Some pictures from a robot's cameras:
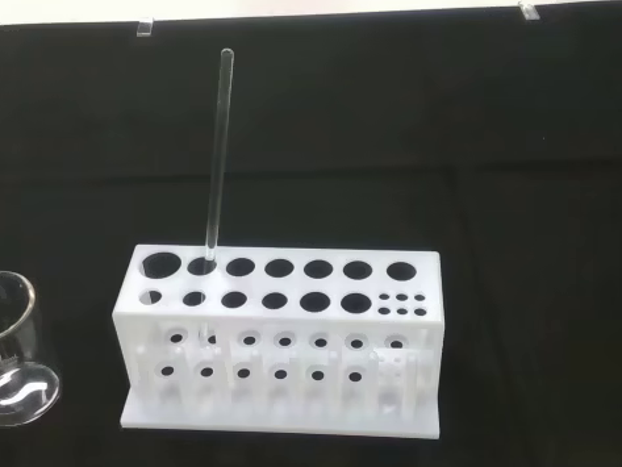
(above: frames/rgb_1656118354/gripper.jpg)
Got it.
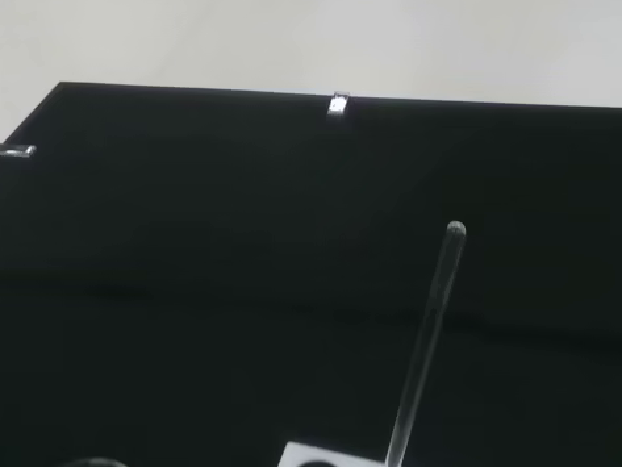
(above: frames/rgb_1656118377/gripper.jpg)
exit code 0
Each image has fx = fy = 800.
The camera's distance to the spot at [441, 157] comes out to 0.798 m.
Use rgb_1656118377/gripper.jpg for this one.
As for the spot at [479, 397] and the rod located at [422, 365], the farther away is the spot at [479, 397].
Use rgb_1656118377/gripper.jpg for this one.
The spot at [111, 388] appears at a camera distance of 0.592 m.
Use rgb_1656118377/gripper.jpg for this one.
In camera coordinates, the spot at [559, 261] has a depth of 0.669 m.
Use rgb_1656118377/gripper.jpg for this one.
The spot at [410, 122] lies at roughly 0.852 m from the camera.
